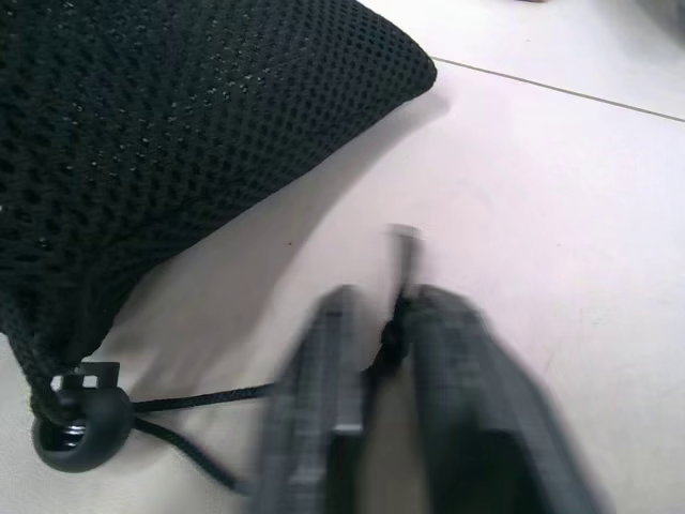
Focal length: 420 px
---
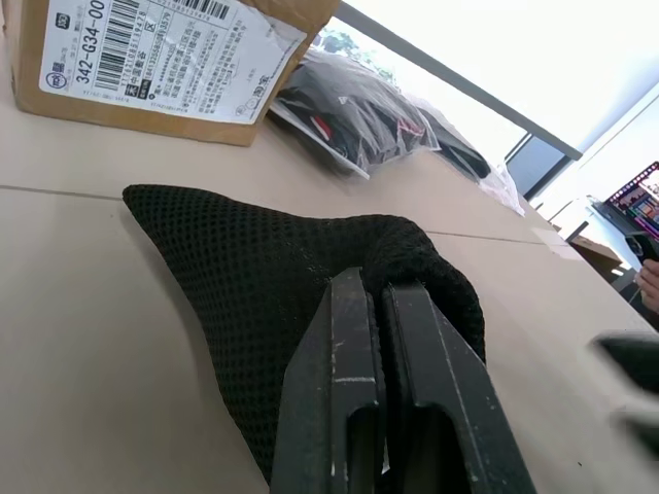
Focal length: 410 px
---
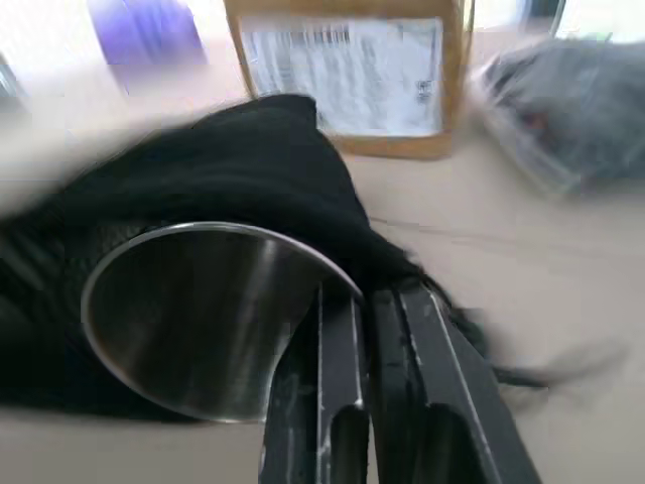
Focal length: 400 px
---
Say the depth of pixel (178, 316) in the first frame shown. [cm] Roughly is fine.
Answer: ~10cm
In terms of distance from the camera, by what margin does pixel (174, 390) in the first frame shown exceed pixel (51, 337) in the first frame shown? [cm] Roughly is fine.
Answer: ~2cm
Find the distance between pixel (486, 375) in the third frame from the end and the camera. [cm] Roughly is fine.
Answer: ~7cm
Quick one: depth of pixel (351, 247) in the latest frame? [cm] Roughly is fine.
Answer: ~8cm
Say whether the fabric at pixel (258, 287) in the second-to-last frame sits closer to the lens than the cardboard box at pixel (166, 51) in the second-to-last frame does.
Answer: Yes
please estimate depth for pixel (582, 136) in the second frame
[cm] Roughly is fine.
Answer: ~133cm
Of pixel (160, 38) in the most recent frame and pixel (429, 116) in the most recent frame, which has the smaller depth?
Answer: Pixel (429, 116) in the most recent frame
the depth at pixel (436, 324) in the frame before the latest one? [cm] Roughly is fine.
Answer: ~7cm
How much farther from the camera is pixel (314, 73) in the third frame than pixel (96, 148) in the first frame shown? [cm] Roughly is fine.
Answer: 15cm
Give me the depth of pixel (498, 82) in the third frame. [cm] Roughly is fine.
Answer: ~25cm
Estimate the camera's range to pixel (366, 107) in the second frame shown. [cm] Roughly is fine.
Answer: ~33cm
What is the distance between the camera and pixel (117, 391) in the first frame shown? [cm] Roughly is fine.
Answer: ~8cm
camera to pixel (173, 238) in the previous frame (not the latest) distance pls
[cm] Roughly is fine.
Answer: ~15cm
